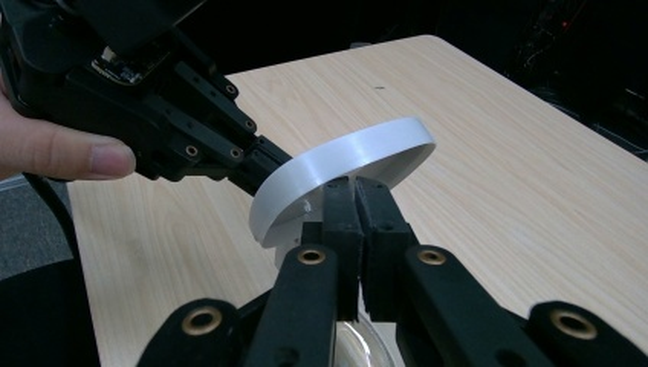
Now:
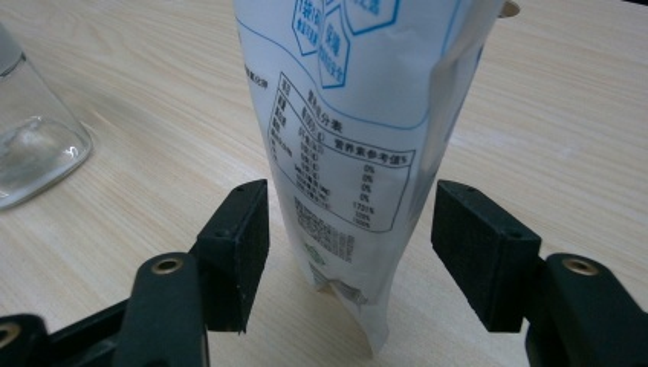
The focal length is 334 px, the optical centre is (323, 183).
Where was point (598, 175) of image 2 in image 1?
out of view
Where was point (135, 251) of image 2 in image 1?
out of view
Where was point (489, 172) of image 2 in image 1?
out of view
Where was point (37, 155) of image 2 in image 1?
out of view
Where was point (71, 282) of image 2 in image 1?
out of view
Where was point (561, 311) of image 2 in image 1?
on the gripper
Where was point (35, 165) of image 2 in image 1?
out of view
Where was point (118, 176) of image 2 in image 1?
out of view
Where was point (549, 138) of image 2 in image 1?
out of view
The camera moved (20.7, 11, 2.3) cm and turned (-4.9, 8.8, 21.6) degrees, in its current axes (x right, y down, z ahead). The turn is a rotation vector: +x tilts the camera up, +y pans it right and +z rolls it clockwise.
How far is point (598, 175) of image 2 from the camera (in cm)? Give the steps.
Match in image 1: out of view, so can't triangulate
Depth ≈ 20.1 cm
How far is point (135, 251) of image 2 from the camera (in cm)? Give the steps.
Match in image 1: out of view, so can't triangulate
Depth ≈ 17.4 cm
